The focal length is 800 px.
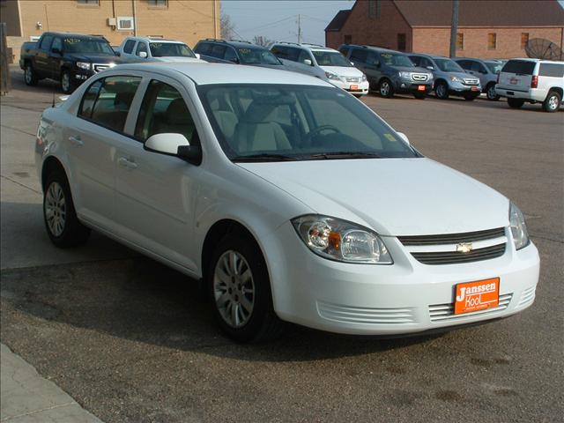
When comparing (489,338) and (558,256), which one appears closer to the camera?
(489,338)

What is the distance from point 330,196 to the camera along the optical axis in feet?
15.3

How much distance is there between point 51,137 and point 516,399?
471 centimetres

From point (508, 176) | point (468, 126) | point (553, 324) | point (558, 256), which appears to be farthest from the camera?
point (468, 126)

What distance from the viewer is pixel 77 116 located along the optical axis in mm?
6973

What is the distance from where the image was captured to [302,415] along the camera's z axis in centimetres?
403

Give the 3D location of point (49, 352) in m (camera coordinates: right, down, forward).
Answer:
(-1.41, 0.86, 4.87)

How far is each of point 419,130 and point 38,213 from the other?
12.0 meters

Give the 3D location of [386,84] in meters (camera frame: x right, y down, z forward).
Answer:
(4.04, -4.92, 31.06)

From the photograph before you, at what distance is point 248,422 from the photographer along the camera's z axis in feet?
13.0

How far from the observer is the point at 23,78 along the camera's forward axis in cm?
3164

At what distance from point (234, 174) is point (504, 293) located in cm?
177

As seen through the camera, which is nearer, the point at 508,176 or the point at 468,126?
the point at 508,176

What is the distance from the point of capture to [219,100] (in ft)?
18.5

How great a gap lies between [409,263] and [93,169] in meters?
3.11

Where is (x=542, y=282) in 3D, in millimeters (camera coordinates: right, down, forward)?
(2064, 562, 6371)

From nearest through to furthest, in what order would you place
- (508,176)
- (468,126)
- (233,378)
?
(233,378) → (508,176) → (468,126)

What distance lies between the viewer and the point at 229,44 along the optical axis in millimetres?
26922

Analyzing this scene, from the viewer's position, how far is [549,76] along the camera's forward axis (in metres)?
27.4

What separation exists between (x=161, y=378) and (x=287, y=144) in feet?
6.17

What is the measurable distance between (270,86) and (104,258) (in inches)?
86.9

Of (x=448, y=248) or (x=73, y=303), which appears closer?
(x=448, y=248)

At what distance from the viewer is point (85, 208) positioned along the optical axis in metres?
6.63
